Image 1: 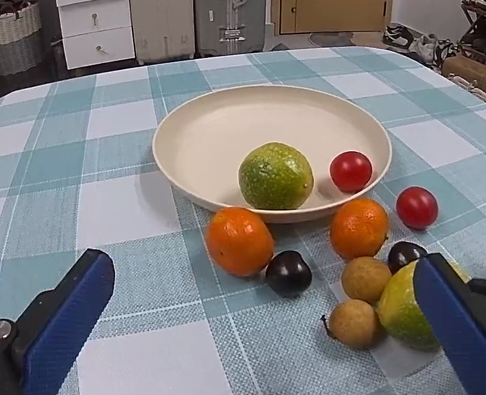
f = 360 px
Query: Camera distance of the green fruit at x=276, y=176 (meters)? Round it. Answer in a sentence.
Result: Relative to the camera, the green fruit at x=276, y=176 sits at a depth of 0.22 metres.
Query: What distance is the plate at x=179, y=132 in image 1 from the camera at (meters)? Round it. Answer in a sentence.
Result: The z-distance from the camera to the plate at x=179, y=132 in image 1 is 0.32 metres.
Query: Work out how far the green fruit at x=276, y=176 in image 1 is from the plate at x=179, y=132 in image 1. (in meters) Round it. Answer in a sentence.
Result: The estimated distance from the plate at x=179, y=132 in image 1 to the green fruit at x=276, y=176 in image 1 is 0.14 metres.
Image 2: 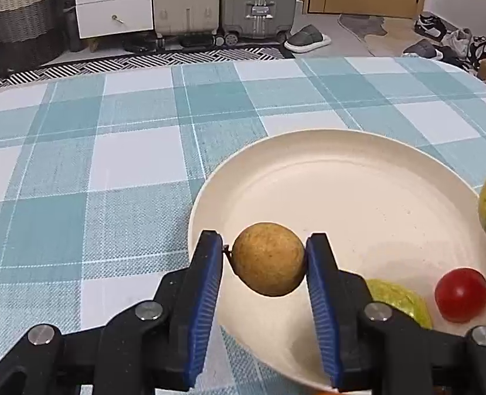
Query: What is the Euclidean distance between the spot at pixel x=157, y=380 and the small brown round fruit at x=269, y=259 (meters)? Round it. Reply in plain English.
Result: Straight-line distance, the spot at pixel x=157, y=380 to the small brown round fruit at x=269, y=259: 0.06 metres.
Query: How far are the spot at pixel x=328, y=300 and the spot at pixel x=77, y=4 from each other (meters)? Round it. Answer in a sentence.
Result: The spot at pixel x=328, y=300 and the spot at pixel x=77, y=4 are 1.63 metres apart.
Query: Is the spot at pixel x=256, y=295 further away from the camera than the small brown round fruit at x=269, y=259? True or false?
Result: true
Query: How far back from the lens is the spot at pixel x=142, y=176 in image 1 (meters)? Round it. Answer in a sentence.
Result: The camera is separated from the spot at pixel x=142, y=176 in image 1 by 0.30 metres.
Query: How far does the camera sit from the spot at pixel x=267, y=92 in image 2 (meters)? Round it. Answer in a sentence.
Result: The spot at pixel x=267, y=92 in image 2 lies at roughly 0.36 metres from the camera.
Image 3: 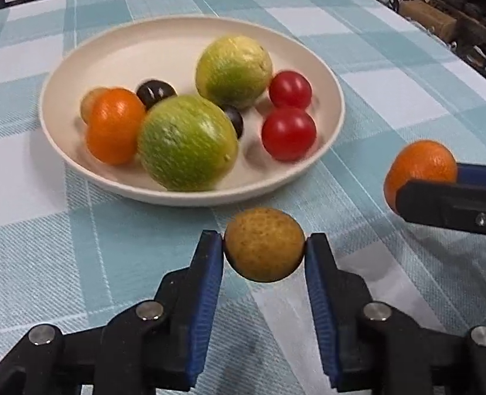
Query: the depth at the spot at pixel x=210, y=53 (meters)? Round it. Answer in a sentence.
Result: The z-distance from the camera to the spot at pixel x=210, y=53 is 0.21 metres.
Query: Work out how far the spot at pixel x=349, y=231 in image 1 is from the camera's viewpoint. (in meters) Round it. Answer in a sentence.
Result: The camera is separated from the spot at pixel x=349, y=231 in image 1 by 0.20 metres.
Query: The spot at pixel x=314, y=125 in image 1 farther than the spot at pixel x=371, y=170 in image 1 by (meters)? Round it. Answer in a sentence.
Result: Along the viewing axis, the spot at pixel x=314, y=125 in image 1 lies beyond the spot at pixel x=371, y=170 in image 1 by 0.09 metres.
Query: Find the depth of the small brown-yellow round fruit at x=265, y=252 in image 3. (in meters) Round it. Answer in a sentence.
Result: The picture puts the small brown-yellow round fruit at x=265, y=252 in image 3 at a depth of 0.12 metres.
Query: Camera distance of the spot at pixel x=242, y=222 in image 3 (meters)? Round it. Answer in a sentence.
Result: The spot at pixel x=242, y=222 in image 3 lies at roughly 0.12 metres from the camera.
